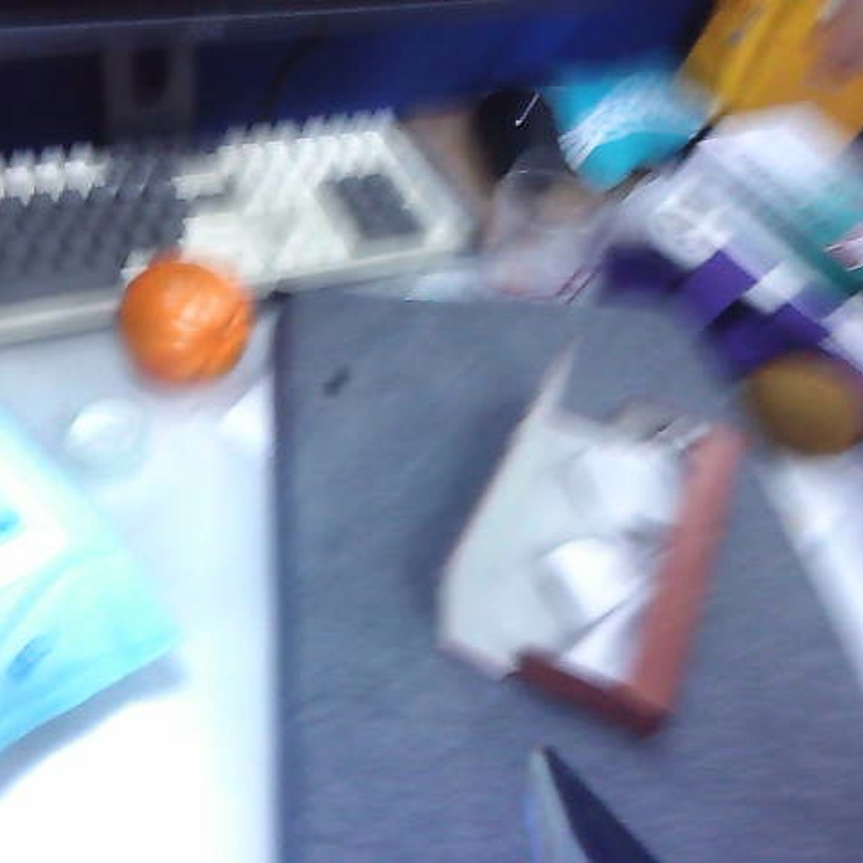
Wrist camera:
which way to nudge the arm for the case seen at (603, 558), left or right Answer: Right.
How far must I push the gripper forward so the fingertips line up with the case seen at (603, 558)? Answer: Around 246 mm.
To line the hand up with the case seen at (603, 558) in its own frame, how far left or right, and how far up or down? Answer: Right: 136 mm; down: 159 mm.
